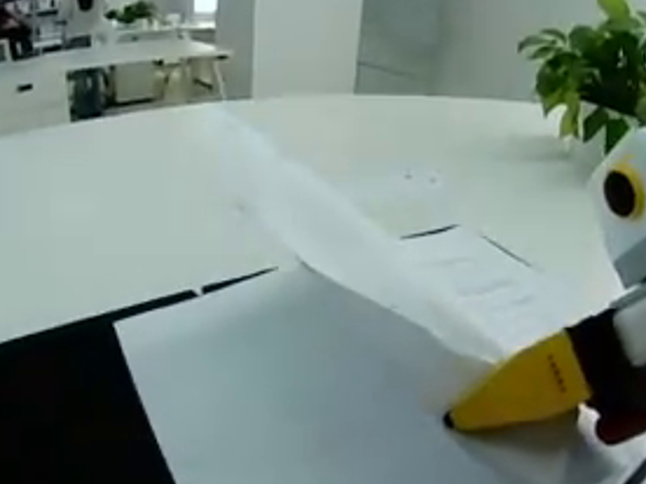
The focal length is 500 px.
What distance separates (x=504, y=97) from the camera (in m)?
2.781

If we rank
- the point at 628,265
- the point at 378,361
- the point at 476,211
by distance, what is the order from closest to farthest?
the point at 628,265, the point at 378,361, the point at 476,211

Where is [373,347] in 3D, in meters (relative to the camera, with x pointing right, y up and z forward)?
(0.035, -0.072, 0.333)

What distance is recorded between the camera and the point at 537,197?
2.185 ft

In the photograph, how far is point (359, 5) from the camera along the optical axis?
2.903m

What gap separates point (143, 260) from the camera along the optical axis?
16.97 inches

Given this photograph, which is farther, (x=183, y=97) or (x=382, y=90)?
(x=183, y=97)

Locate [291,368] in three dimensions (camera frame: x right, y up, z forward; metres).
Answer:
(-0.021, -0.082, 0.312)

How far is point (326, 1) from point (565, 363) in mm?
3040

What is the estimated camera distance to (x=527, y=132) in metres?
1.080

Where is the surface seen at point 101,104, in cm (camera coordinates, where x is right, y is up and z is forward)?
(-205.7, 135.5, 420.6)

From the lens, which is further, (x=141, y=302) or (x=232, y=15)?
(x=232, y=15)

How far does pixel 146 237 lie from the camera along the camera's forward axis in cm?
47.3

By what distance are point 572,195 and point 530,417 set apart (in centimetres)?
65.1

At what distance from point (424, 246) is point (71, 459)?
1.177 feet

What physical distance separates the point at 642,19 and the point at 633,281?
2.891 ft

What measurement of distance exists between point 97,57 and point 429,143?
209.4 centimetres

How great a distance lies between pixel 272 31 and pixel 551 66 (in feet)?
7.075

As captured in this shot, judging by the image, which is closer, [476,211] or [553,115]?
[476,211]

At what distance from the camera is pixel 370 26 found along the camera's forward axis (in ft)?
11.556

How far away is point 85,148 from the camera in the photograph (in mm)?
753

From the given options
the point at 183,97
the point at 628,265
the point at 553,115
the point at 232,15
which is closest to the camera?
the point at 628,265

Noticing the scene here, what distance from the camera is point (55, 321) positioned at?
34.2 centimetres
